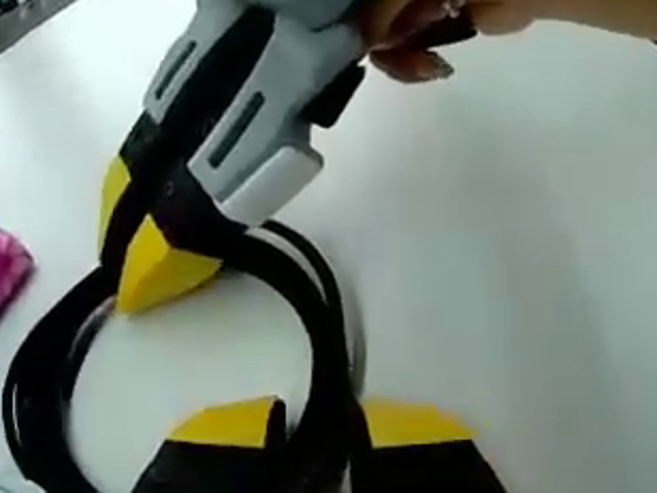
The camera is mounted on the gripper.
point column 359, row 218 camera depth	19 centimeters
distance camera to point column 438, row 146	21 centimeters
point column 197, row 82 depth	15 centimeters
greater camera distance (point column 502, row 146, point column 468, row 395)	Point column 502, row 146
